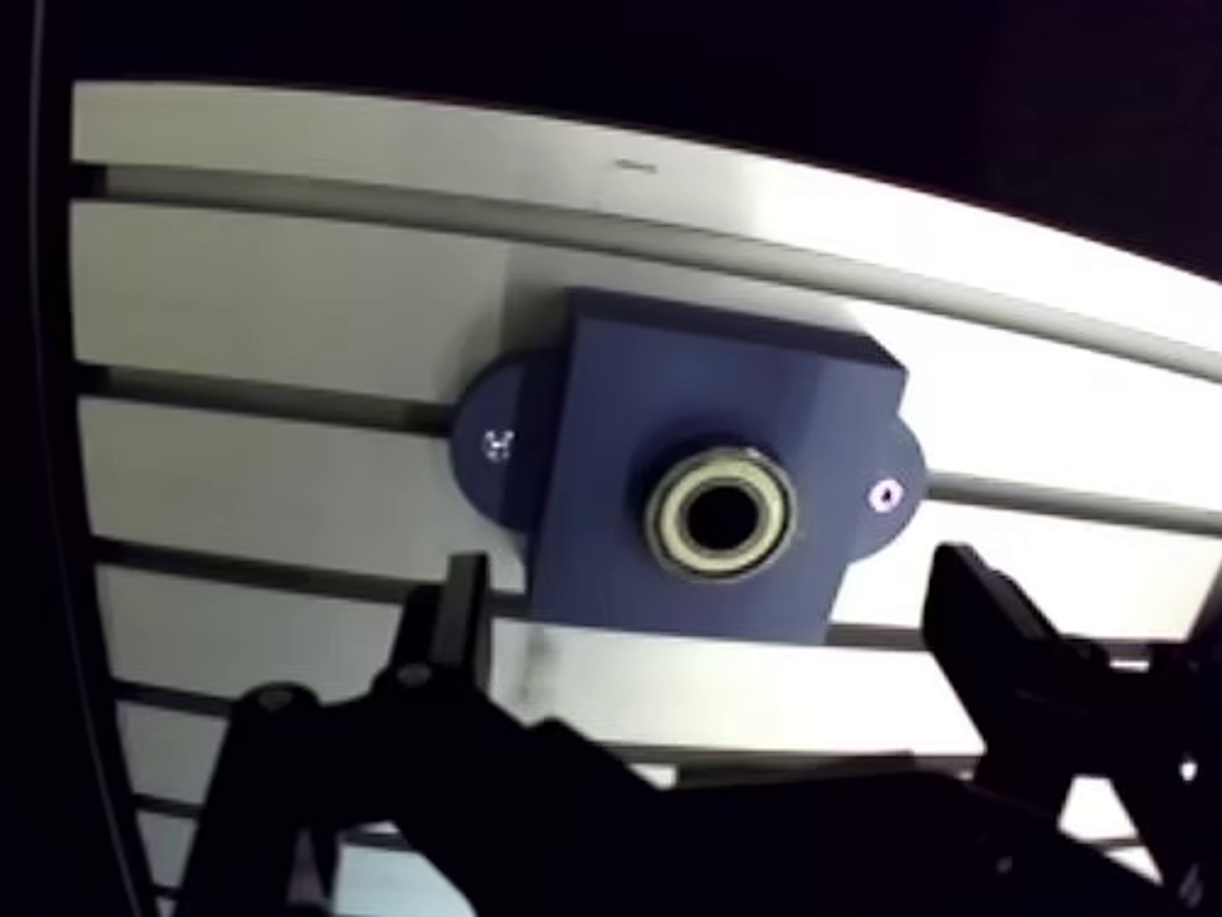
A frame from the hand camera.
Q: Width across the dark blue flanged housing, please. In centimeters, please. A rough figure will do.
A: 8
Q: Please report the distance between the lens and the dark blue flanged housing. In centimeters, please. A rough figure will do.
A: 20
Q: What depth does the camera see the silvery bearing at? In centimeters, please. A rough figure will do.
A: 20
